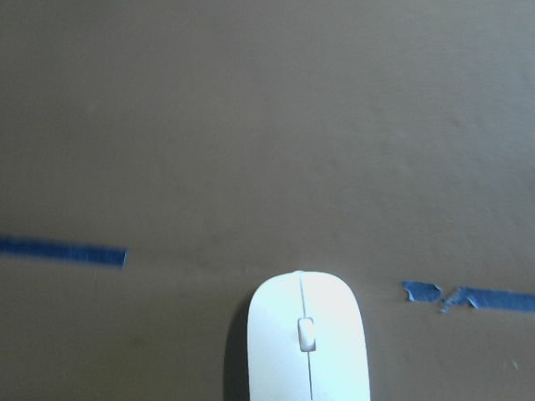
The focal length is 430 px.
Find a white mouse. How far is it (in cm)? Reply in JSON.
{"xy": [305, 334], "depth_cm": 20.2}
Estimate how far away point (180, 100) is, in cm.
21.9
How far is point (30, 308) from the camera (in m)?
0.218
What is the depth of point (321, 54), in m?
0.221
